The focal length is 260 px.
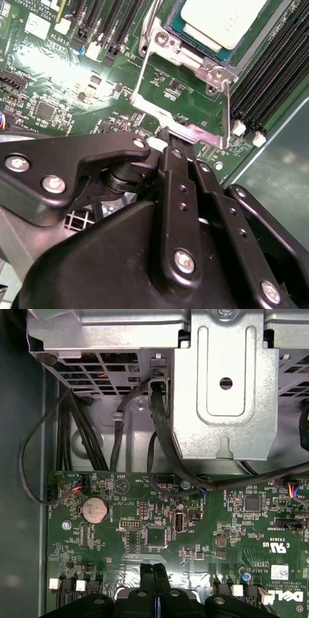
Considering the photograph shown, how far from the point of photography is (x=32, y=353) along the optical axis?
0.128 meters

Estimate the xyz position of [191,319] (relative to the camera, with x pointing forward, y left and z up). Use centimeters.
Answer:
(12.1, -1.7, 6.8)

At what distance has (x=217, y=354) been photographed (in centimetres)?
12.1

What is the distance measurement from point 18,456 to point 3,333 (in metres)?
0.073

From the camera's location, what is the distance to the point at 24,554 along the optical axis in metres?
0.170

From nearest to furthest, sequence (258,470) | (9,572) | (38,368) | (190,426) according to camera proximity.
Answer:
(190,426) → (9,572) → (38,368) → (258,470)

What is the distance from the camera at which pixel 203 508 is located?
0.662 feet

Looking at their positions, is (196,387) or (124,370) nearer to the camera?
(196,387)

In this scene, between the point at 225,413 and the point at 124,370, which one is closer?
the point at 225,413

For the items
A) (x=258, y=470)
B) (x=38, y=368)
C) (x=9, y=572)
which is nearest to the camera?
(x=9, y=572)

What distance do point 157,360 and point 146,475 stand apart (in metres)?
0.093

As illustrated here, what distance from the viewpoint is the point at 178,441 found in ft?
0.395

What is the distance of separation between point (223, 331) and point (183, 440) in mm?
54

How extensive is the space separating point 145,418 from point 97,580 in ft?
0.448

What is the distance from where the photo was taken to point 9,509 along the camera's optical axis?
0.152m

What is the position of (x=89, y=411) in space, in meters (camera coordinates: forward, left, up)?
(0.220, 0.057, 0.045)

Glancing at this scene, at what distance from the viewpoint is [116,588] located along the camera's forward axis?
201mm

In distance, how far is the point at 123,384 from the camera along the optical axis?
181 mm

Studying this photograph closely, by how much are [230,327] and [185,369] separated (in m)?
0.028

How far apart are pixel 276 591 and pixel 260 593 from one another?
0.076 ft

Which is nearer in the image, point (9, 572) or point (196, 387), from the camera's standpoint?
point (196, 387)

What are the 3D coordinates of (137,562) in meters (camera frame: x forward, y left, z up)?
(0.201, 0.014, -0.079)

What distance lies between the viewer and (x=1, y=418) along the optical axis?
0.470 feet
